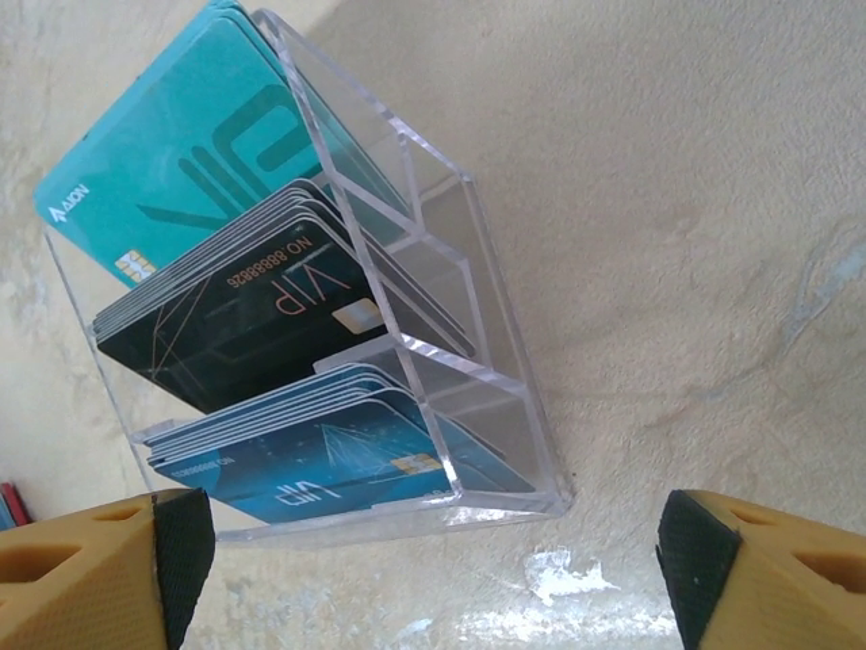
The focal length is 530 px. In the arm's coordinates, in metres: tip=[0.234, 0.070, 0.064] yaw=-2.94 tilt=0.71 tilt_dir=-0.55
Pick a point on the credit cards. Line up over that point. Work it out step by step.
Credit cards: at (177, 148)
Spot straight below the gripper: (489, 482)
Error right in the image ≈ -0.060 m
Error up in the image ≈ 0.071 m
Image right, in the arm's axes = (cos(yaw), sin(yaw)) = (cos(-2.94), sin(-2.94)) = (-0.980, -0.200)
Image up, in the arm's axes = (-sin(yaw), cos(yaw)) = (0.200, -0.980)
Move = error right × image right + error up × image up = -0.060 × (-0.980, -0.200) + 0.071 × (0.200, -0.980) = (0.073, -0.058) m
Goal = tip + move = (0.234, 0.070) + (0.073, -0.058) = (0.307, 0.012) m
Length of the move = √(0.073² + (-0.058)²) = 0.093 m
Lined up to begin with (within 0.02 m)? 0.093 ≥ 0.02, so no
